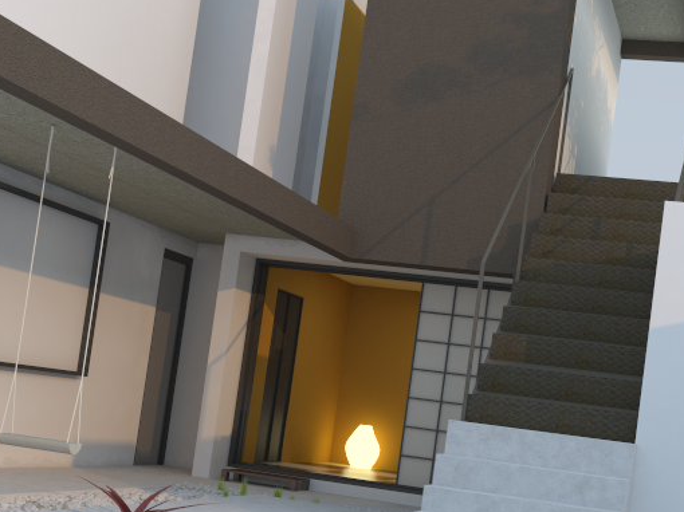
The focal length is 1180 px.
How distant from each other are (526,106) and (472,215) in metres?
1.00

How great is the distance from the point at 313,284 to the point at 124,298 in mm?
2525

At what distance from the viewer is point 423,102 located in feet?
33.2

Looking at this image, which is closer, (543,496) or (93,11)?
(543,496)

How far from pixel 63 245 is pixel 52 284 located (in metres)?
0.33

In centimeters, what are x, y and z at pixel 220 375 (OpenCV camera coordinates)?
(-107, 107, 1063)

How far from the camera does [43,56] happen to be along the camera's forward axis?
19.0 feet

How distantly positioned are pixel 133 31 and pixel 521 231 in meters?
3.67

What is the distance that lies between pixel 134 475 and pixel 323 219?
8.74 ft

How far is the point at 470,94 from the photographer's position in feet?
32.8

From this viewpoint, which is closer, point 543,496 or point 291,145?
point 543,496

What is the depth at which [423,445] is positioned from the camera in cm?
1041

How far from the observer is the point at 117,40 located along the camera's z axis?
10.2 meters

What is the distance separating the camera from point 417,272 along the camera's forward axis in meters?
10.5

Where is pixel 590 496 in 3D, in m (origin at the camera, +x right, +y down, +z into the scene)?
(1.44, 1.40, 6.70)

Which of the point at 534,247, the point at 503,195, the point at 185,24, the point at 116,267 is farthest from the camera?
the point at 185,24

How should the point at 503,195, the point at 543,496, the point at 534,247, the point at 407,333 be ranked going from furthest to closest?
the point at 407,333, the point at 503,195, the point at 534,247, the point at 543,496

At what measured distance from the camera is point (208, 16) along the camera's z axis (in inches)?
479

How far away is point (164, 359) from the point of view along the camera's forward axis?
37.6 feet

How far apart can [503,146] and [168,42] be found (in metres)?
3.23

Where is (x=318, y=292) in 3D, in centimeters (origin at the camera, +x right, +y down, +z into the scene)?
(-24, 40, 1269)

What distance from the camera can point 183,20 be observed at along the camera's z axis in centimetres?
1119

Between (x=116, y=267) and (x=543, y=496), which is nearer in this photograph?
(x=543, y=496)
